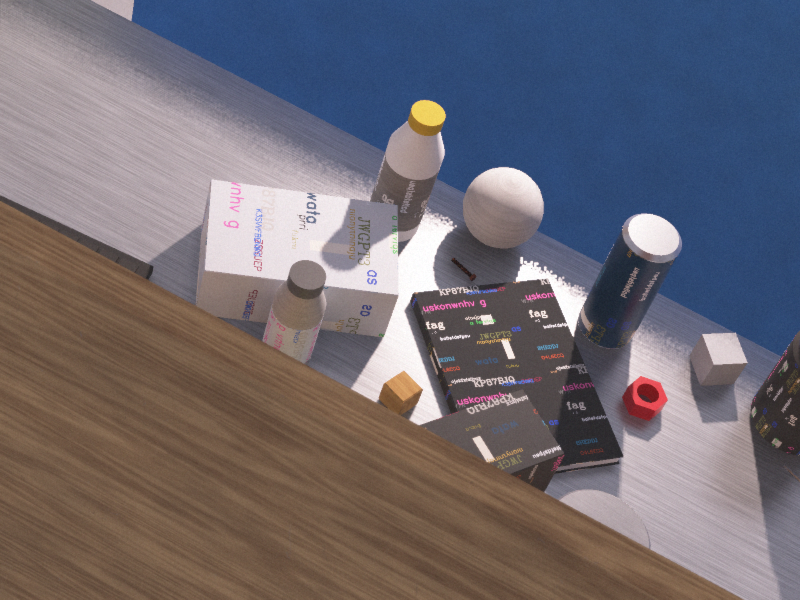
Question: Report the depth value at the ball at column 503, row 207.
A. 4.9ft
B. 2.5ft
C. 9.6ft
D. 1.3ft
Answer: A

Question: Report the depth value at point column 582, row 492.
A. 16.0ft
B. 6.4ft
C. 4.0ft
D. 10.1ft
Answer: C

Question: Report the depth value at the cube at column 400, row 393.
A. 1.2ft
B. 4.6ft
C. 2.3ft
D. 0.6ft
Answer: B

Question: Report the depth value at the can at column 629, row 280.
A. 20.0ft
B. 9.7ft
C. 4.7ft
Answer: C

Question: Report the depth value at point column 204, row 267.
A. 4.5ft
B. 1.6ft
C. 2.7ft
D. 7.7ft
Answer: A

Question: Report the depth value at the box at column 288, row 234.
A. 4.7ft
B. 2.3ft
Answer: A

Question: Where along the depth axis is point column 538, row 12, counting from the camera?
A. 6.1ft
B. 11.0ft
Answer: A

